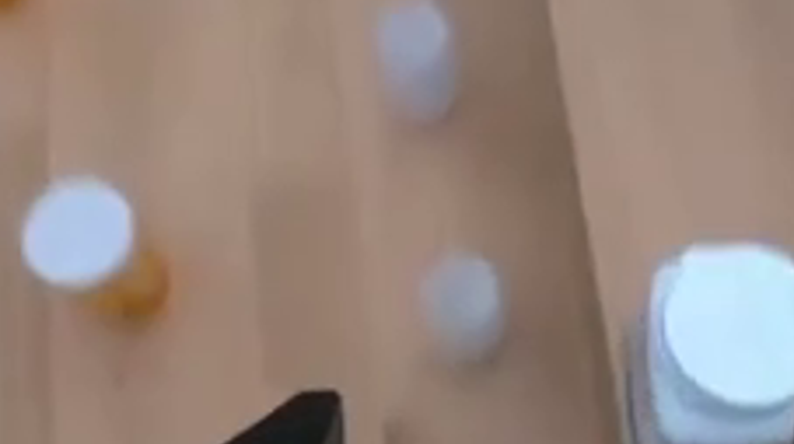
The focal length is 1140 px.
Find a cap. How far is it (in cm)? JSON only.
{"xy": [75, 239], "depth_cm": 44.4}
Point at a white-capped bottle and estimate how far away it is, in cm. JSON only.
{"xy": [736, 333], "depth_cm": 26.2}
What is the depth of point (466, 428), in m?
0.486
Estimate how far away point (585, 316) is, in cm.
50.1
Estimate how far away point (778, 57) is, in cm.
37.7
